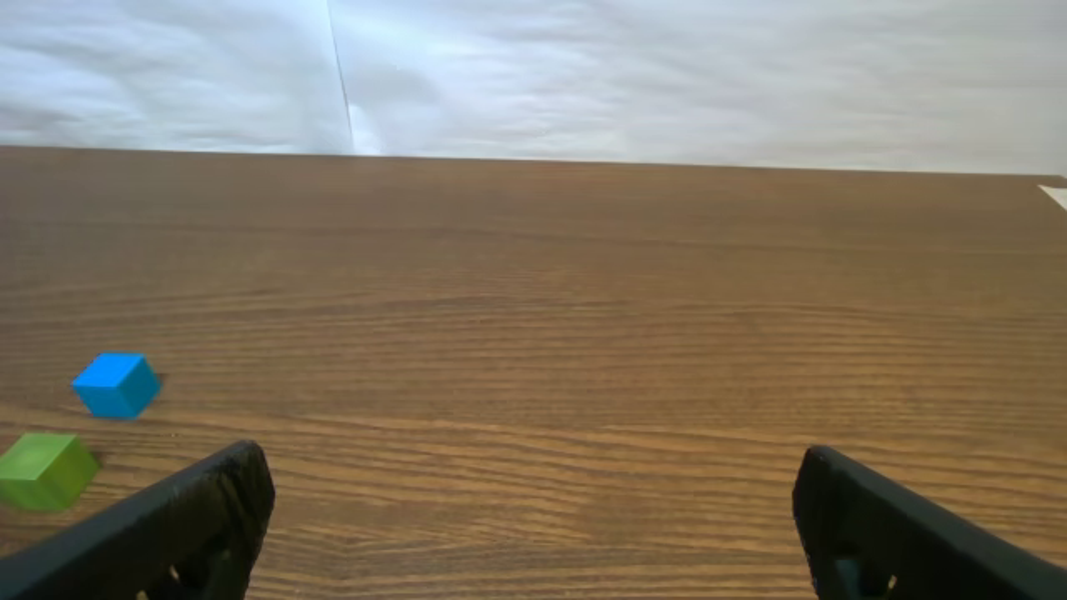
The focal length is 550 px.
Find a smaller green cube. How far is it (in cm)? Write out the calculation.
Pixel: (50, 467)
Edge pixels: (49, 434), (49, 509)
Apparent size = 509 - 434 = 75 px
Actual size ≈ 3.6 cm
Depth = focal length × actual size / apparent size = 550 × 3.6 / 75 = 26.4 cm
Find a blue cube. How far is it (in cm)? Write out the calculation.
Pixel: (117, 384)
Edge pixels: (91, 412), (145, 358)
Apparent size = √((145 - 91)² + (412 - 358)²) = 76 px
Actual size ≈ 4.1 cm
Depth = focal length × actual size / apparent size = 550 × 4.1 / 76 = 29.7 cm
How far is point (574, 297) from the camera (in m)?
0.41
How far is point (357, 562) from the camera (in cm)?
24.8
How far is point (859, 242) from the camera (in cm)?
48.2
